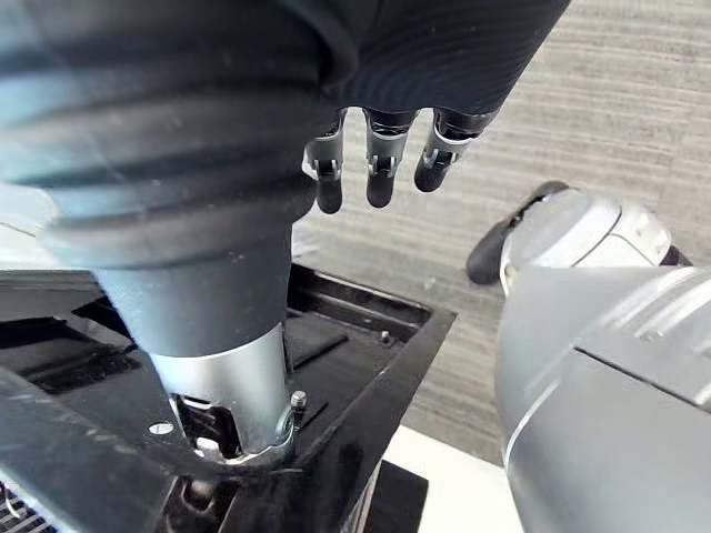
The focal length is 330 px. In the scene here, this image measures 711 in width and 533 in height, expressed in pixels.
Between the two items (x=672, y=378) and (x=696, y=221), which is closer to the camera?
(x=672, y=378)

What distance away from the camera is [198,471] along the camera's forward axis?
6.7 centimetres

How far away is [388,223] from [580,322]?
1.658 feet

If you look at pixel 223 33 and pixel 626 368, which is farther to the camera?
pixel 626 368

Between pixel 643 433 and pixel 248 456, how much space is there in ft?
0.40

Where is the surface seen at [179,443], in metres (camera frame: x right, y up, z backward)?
(-0.035, -0.035, -0.071)

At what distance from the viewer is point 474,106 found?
80mm

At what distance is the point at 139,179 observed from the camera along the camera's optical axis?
0.115 ft

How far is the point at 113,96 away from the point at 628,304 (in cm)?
19.2

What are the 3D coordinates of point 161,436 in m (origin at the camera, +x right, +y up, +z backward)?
(-0.035, -0.030, -0.064)

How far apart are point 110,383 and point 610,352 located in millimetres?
180

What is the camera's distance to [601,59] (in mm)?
496

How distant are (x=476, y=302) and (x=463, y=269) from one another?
6.4 centimetres

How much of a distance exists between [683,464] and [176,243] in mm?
140

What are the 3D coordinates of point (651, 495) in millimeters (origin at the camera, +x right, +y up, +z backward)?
(87, -62, -93)

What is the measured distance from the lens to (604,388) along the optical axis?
0.13 metres

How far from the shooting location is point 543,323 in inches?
6.89

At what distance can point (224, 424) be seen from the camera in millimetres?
65

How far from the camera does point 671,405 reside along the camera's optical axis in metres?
0.11

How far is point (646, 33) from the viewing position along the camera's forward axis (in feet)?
1.55

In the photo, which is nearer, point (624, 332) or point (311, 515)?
point (311, 515)

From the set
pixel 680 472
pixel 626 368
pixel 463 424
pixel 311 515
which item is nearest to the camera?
pixel 311 515

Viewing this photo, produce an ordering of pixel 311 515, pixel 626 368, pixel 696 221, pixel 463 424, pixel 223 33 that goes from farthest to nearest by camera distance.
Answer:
pixel 463 424
pixel 696 221
pixel 626 368
pixel 311 515
pixel 223 33
